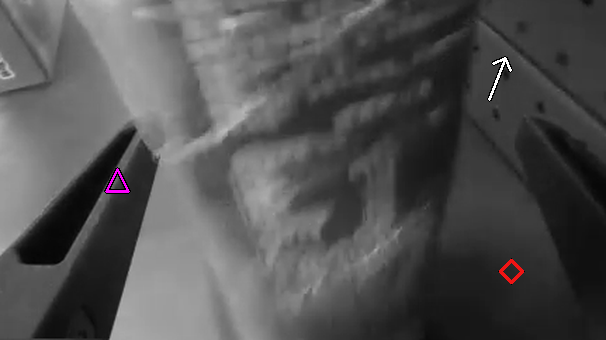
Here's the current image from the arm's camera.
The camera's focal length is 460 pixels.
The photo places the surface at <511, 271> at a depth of 20.6 centimeters.
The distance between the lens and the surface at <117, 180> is 9.5 centimeters.
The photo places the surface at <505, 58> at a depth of 21.4 centimeters.
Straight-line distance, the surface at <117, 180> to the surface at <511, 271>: 17.7 centimeters.
